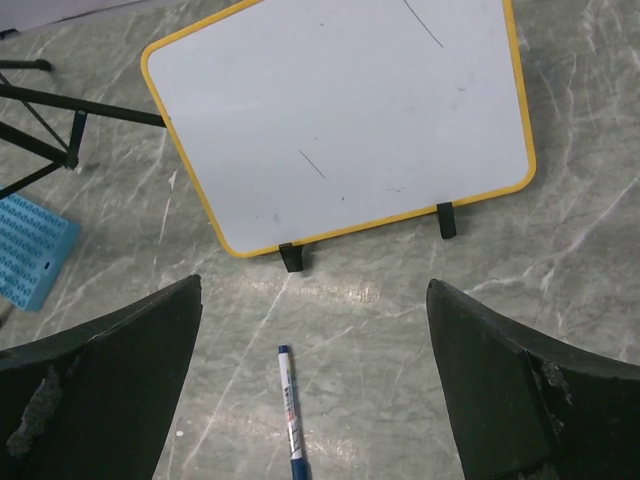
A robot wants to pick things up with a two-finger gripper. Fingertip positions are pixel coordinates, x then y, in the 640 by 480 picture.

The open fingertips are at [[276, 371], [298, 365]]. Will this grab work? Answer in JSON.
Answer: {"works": true}

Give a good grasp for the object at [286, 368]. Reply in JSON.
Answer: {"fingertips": [[272, 365], [301, 362]]}

